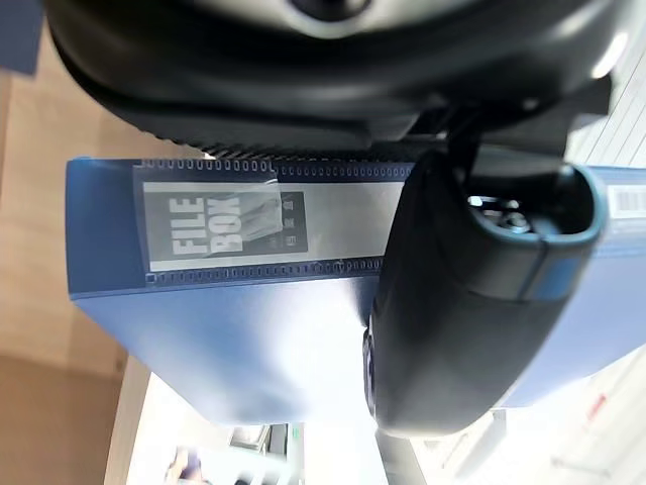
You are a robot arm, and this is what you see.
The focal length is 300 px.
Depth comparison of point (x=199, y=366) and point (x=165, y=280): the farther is point (x=199, y=366).
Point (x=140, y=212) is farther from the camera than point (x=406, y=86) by thirty-five millimetres.
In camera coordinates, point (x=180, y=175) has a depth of eighty millimetres.
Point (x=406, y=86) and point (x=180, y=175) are sixty-four millimetres apart.
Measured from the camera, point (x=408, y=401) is seventy-six millimetres away.
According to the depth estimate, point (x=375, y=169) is eighty-seven millimetres from the camera.
